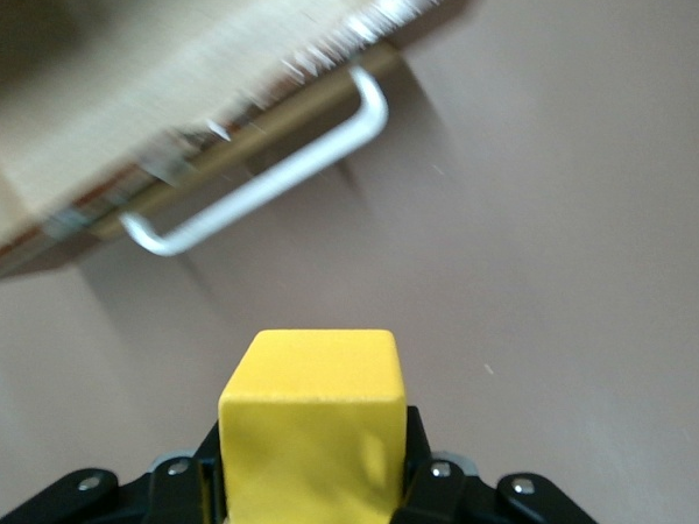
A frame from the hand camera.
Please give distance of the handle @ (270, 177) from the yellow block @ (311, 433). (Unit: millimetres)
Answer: It comes to 172mm.
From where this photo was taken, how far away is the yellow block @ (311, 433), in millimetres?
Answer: It's 118mm away.
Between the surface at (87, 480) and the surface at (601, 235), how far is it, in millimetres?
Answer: ~418mm
